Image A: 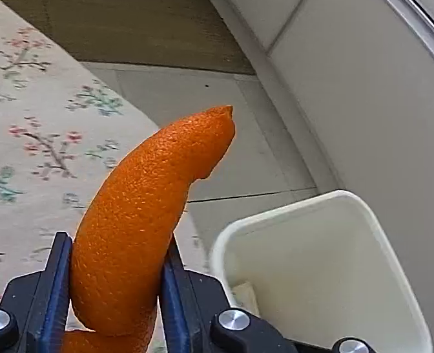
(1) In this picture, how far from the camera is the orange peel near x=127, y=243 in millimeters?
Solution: 101 millimeters
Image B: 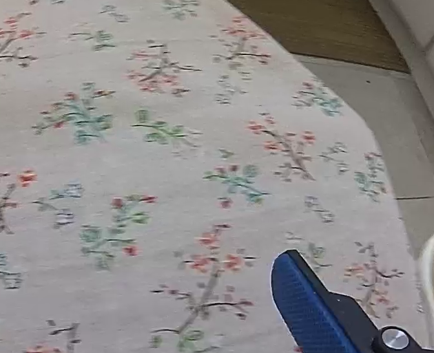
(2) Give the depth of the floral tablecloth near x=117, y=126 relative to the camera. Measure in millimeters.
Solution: 251 millimeters
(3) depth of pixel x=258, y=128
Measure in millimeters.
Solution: 286 millimeters
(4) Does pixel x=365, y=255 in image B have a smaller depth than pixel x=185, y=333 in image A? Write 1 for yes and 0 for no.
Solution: 0
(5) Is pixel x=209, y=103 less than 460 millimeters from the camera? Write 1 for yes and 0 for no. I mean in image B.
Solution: 1
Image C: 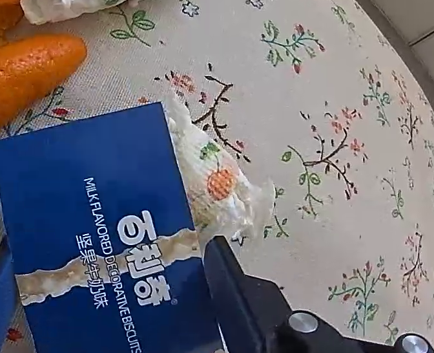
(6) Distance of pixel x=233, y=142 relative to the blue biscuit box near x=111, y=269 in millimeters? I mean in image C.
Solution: 86 millimeters
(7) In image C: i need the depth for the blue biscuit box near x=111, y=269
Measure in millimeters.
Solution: 106 millimeters
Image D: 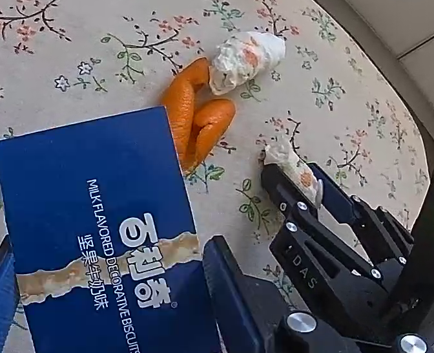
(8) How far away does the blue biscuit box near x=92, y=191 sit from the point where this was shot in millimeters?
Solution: 107 millimeters
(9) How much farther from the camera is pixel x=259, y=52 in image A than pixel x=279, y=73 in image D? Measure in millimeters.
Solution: 600 millimeters
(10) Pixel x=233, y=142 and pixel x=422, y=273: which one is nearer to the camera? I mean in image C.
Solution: pixel x=233, y=142
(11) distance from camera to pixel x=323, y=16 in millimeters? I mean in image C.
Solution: 241 millimeters
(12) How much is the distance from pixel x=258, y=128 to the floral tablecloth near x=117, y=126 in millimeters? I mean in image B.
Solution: 101 millimeters
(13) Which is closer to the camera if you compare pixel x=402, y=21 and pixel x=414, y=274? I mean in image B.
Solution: pixel x=414, y=274
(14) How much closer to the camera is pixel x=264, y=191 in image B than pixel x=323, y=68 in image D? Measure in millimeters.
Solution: 94 millimeters
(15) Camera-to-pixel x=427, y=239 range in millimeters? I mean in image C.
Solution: 280 millimeters
